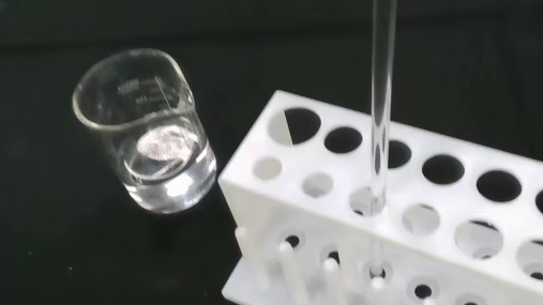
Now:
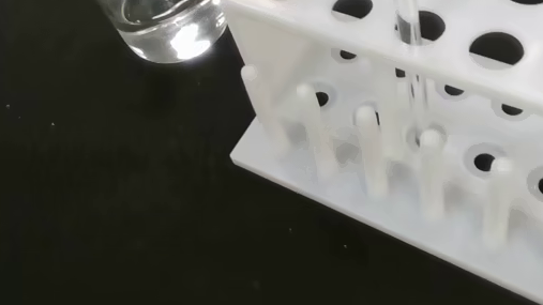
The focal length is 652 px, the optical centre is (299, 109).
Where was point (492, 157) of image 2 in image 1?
[428, 288]
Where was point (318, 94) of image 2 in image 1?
[291, 239]
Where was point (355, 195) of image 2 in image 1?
out of view
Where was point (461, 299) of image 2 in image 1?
out of view
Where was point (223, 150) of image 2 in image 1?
[215, 286]
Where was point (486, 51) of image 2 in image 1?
hidden
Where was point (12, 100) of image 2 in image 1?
[33, 247]
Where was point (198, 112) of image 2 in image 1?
[193, 255]
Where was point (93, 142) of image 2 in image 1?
[106, 283]
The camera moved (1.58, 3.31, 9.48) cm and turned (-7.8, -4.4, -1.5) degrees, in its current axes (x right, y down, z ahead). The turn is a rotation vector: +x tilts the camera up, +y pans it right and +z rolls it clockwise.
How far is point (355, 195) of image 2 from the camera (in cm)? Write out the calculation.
Same point in image 1: out of view, so can't triangulate
Depth ≈ 29.9 cm
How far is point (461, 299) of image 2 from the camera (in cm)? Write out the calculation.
Same point in image 1: out of view, so can't triangulate
Depth ≈ 27.1 cm
